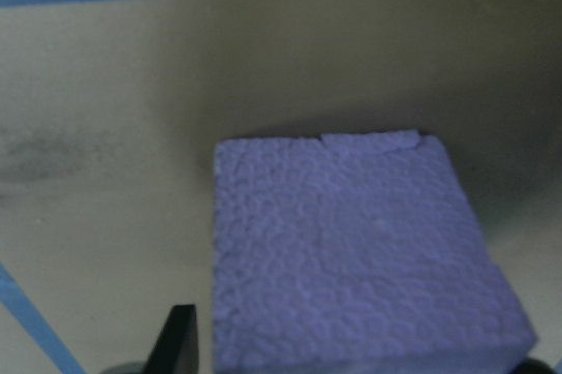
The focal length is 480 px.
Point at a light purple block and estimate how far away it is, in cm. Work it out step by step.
Pixel: (356, 248)
Endpoints: (214, 260), (492, 260)
Apparent span = 492 − 214 = 278 px
True span ≈ 5.6 cm
Depth = focal length × true span / apparent span = 480 × 5.6 / 278 = 9.7 cm
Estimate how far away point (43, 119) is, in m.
0.115
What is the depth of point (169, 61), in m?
0.106
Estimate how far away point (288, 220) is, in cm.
10.3
